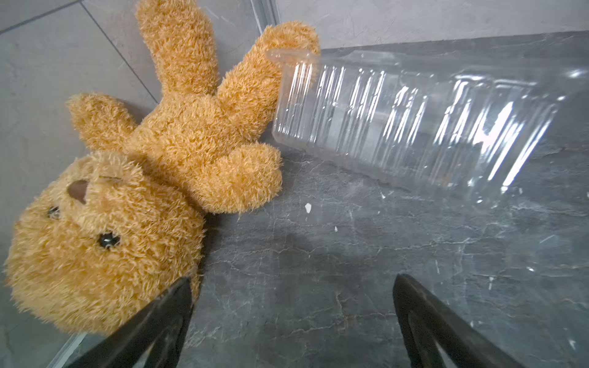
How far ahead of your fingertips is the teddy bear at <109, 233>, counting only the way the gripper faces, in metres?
Estimated 0.040 metres.
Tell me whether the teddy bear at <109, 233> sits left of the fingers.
yes
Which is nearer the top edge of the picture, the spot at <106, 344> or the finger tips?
The finger tips are nearer the top of the picture than the spot at <106, 344>.
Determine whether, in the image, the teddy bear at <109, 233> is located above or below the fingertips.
The teddy bear at <109, 233> appears above the fingertips in the image.
